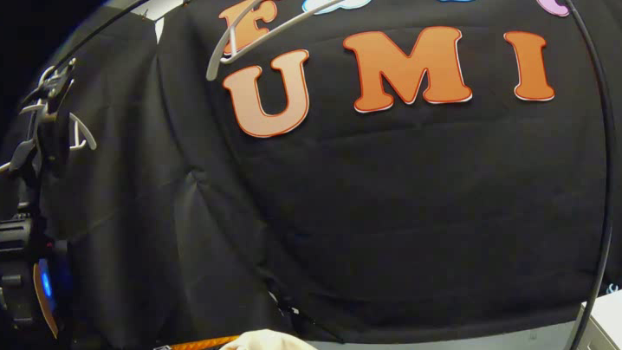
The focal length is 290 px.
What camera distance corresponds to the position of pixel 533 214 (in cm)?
72.1

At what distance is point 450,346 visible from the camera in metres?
0.846

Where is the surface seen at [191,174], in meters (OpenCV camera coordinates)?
(-0.439, -0.024, 0.945)

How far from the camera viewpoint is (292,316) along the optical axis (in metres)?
1.062

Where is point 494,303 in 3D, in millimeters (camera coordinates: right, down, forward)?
(724, 576, 821)

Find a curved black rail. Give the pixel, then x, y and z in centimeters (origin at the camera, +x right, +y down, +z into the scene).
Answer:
(609, 177), at (48.7, -3.7, 26.6)

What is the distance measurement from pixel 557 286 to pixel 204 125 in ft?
5.219

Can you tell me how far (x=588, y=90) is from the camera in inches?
23.47

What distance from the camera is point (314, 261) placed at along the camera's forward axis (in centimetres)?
97.9

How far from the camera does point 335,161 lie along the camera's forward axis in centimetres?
88.9

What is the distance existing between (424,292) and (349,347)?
47.7 cm

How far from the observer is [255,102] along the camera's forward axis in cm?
92.3

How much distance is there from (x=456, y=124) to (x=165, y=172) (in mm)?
963

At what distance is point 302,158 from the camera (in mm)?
910

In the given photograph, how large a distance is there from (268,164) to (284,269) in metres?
0.448
